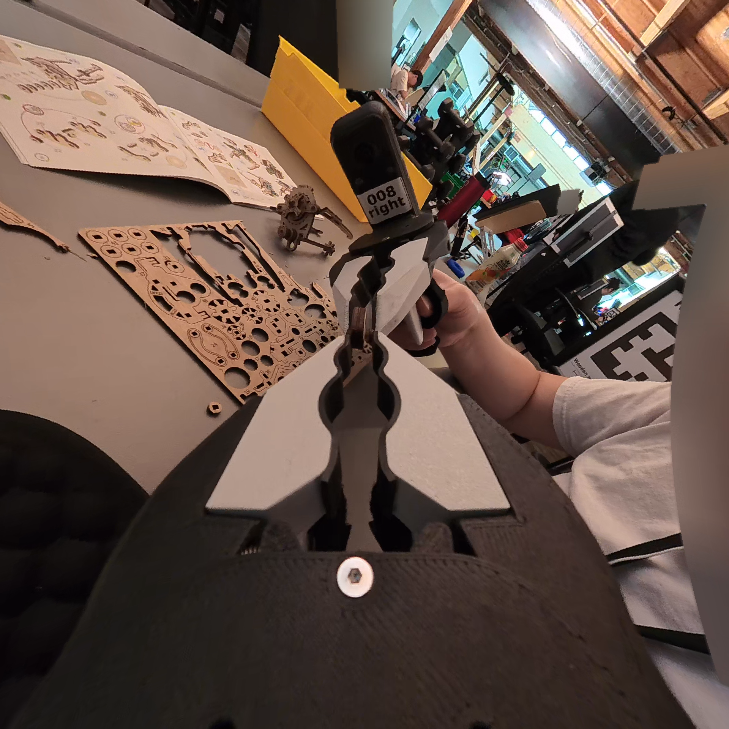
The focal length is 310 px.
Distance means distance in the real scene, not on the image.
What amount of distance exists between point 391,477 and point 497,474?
0.081ft

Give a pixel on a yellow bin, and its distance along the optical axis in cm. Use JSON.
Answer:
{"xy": [311, 114], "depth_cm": 49.7}

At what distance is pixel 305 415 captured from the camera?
88 mm

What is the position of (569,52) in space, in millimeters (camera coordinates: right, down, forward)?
(3024, -4590, 4507)

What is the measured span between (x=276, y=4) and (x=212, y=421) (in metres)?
1.122

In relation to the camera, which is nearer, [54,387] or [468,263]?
[54,387]

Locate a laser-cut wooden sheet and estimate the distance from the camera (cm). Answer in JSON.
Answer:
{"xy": [221, 300], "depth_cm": 22.4}

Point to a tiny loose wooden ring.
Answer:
[214, 407]

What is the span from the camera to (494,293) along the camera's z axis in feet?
9.598

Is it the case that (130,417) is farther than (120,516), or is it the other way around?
(130,417)

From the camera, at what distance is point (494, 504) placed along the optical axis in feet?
0.213

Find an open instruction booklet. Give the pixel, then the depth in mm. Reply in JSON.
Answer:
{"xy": [118, 130], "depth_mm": 245}

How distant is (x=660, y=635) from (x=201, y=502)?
0.959ft

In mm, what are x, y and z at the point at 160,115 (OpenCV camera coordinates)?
(-193, -235, 289)

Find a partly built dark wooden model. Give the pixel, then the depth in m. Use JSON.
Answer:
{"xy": [300, 221], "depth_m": 0.322}

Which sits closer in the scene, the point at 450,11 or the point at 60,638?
the point at 60,638

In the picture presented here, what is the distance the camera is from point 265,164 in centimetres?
41.9

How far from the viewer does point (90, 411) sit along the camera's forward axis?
5.49 inches

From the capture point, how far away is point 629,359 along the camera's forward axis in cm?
65.5

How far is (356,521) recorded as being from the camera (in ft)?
0.638

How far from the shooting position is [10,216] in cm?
16.2

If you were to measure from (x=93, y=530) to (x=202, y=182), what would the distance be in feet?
1.024
